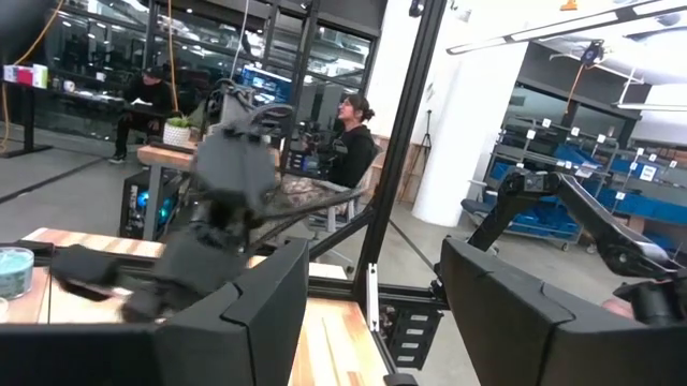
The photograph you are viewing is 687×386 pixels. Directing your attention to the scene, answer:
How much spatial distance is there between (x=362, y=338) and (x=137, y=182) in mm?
2245

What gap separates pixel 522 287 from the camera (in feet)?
0.237

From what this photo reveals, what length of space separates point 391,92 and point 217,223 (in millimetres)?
3697

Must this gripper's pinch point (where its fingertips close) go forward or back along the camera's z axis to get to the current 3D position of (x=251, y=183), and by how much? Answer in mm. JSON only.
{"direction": "forward", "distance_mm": 184}

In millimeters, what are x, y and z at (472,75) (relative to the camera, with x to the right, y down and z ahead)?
(1305, -1244, 3563)

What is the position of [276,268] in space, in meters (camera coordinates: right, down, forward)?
(-0.017, 0.017, 0.083)

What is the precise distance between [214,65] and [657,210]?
5.290 meters

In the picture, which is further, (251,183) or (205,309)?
(251,183)

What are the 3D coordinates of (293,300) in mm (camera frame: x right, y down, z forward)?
(-13, 25, 85)

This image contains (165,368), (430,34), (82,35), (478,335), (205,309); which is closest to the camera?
(165,368)

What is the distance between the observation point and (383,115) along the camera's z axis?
3.813 meters

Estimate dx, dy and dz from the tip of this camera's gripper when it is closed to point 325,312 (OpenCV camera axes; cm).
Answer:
(-5.8, 25.6, 71.3)

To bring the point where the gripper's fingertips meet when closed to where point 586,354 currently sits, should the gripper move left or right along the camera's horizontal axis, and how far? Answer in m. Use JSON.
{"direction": "right", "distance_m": 0.025}

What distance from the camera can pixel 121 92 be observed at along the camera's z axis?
3.696 m

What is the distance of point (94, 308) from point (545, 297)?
2.566ft

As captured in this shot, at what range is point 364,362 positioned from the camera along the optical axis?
68.2 cm

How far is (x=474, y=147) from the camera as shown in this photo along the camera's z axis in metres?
3.705

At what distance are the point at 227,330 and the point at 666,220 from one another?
5519mm

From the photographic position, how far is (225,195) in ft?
0.916

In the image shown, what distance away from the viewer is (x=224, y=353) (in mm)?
50

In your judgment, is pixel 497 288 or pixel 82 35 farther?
pixel 82 35

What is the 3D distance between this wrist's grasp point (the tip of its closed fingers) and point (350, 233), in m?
0.710

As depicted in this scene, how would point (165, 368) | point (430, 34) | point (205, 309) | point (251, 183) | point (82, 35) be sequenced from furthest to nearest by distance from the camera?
1. point (82, 35)
2. point (430, 34)
3. point (251, 183)
4. point (205, 309)
5. point (165, 368)

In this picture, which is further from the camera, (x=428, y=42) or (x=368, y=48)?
(x=368, y=48)

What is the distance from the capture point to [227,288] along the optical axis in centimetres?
7.0

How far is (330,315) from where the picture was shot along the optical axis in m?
0.817

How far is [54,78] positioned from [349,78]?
3100 mm
